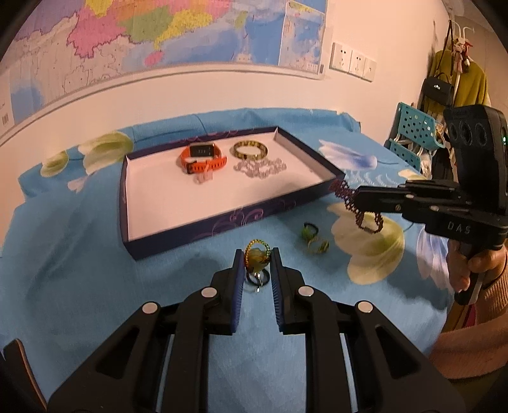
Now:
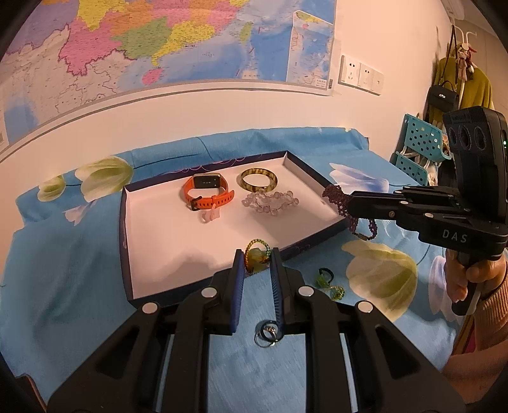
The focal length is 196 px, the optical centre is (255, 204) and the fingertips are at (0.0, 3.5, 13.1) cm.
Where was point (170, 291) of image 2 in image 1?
[163, 232]
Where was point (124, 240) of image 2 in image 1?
[124, 197]
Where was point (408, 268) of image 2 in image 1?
[394, 232]
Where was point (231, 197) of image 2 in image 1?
[224, 162]
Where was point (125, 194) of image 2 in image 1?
[126, 161]
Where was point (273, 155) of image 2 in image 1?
[264, 130]
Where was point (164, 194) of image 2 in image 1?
[162, 162]
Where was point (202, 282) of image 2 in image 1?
[193, 226]
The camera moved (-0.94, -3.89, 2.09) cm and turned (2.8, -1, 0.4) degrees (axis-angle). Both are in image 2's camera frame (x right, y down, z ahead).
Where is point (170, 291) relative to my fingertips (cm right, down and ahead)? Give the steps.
Match in image 1: (163, 232)
Lens distortion: too large to triangulate
Depth ≈ 14.2 cm
Right of the camera ≈ -7.2 cm
Down from the camera ≈ 7.3 cm
From the fingertips = (right, down, depth) - fingertips = (-7.2, 7.3, 14.2) - (0.0, 3.5, 13.1) = (-7.2, 3.8, 1.1) cm
Is that point where the fingertips would close? no
